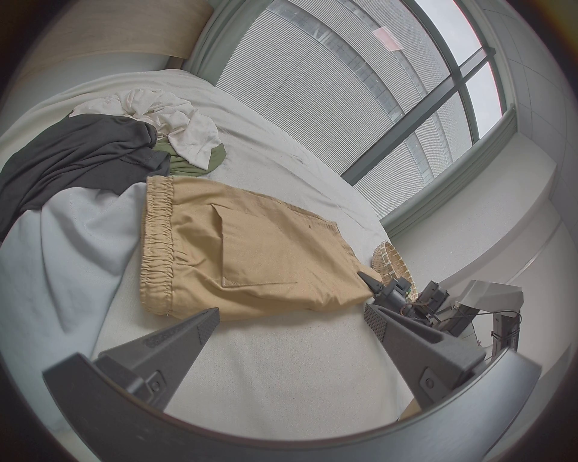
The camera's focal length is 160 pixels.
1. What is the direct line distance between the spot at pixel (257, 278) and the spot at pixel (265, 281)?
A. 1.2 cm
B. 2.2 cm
A. 1.2 cm
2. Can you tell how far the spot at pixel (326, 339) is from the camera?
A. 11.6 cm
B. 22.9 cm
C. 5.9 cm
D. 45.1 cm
B. 22.9 cm
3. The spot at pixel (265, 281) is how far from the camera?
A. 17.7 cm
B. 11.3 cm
A. 17.7 cm
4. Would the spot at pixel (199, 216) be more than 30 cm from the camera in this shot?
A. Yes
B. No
B. No
